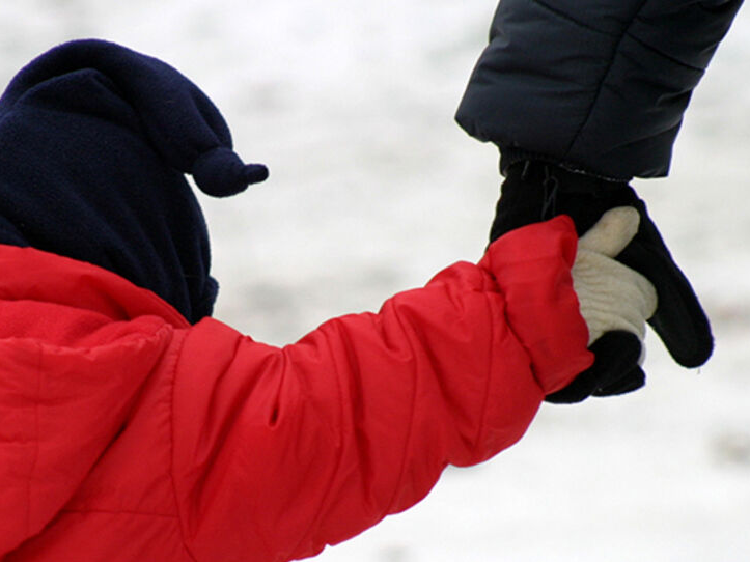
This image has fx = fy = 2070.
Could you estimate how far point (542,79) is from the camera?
Close to 134.7 cm.
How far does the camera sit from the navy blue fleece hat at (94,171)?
Its depth is about 138.2 cm.
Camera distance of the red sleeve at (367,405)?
Depth: 129.5 cm.
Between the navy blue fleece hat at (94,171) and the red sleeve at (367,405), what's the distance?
The distance is about 25.2 cm.
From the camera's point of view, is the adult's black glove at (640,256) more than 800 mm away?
Yes
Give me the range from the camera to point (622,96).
About 133.8 cm.
